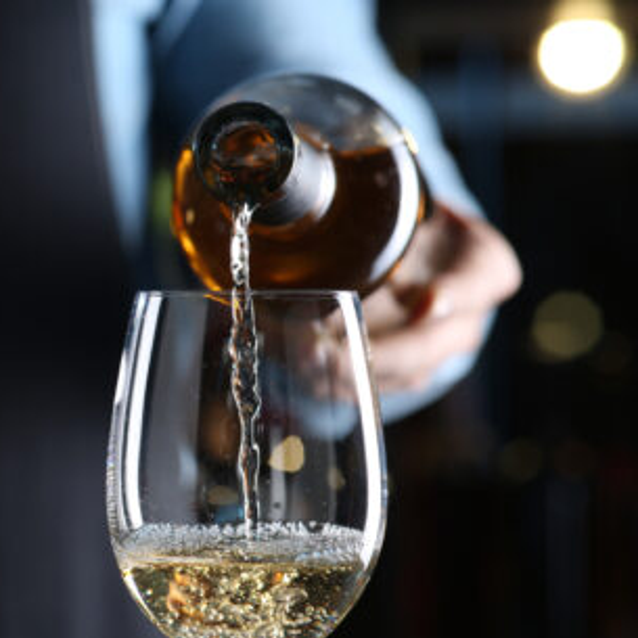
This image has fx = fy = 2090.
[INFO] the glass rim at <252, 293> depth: 57cm
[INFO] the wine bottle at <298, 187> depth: 59cm
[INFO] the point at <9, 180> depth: 86cm
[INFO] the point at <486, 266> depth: 68cm
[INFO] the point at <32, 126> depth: 86cm
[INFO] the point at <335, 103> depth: 64cm
